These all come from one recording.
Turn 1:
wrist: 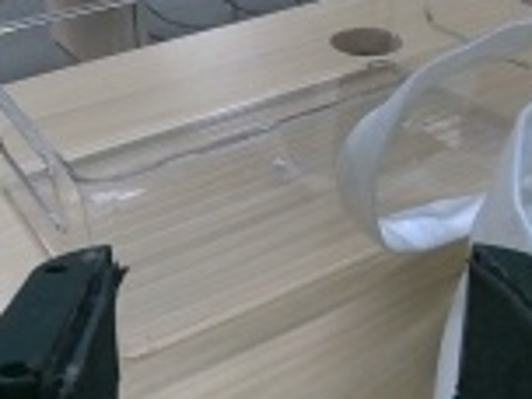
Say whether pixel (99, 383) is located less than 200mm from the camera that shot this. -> yes
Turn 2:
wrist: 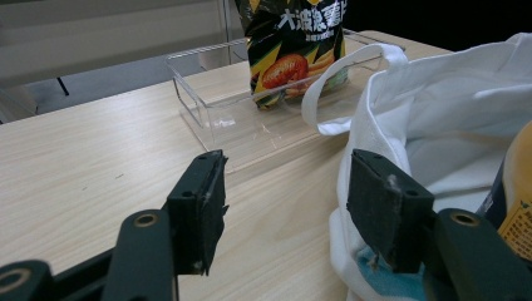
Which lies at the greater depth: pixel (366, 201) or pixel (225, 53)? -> pixel (225, 53)
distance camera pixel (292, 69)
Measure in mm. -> around 323mm
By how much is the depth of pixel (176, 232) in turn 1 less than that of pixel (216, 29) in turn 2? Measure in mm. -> 1251mm
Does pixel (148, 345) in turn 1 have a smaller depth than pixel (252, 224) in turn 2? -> no
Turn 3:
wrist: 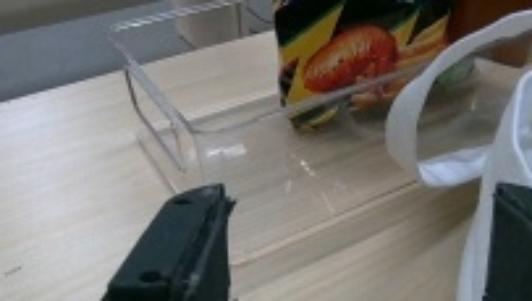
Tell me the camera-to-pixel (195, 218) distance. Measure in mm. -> around 88mm
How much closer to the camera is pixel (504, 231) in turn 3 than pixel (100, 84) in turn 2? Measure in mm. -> 1906mm
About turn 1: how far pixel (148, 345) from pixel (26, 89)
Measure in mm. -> around 244mm
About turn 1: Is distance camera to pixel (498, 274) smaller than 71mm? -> no
